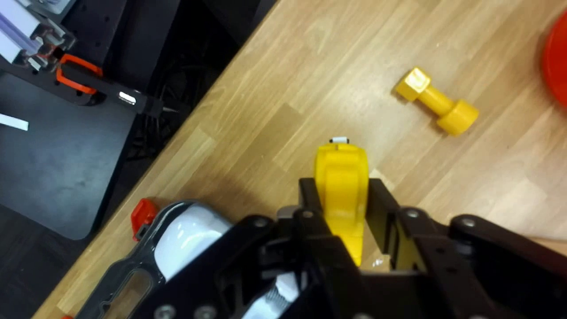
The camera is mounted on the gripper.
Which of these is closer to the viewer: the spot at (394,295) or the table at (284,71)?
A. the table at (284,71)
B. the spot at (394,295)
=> B. the spot at (394,295)
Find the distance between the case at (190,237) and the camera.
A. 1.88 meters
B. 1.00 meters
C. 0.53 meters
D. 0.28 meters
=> D. 0.28 meters
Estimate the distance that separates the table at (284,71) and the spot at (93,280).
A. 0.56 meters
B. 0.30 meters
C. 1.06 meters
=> B. 0.30 meters
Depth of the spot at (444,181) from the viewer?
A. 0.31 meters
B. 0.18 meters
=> A. 0.31 meters
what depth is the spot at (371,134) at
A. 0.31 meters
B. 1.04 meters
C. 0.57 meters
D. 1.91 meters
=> A. 0.31 meters
